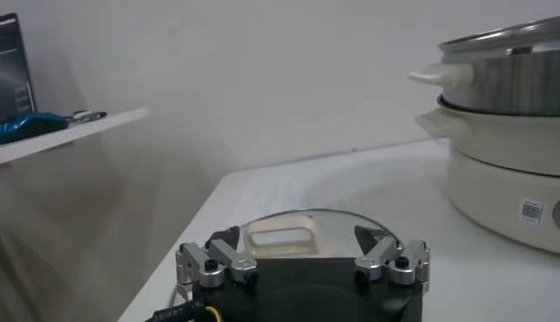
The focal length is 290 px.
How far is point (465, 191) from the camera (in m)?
0.356
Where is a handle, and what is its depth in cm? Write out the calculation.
Location: (446, 75)
Endpoints: (409, 74), (473, 76)
Apparent size = sqrt((473 - 409)**2 + (76 - 74)**2) = 64 px
Real size ~ 7.3 cm
Depth = focal length * real size / apparent size = 290 * 7.3 / 64 = 33.1 cm
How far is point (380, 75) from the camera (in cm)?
64.9
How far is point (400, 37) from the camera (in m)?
0.618
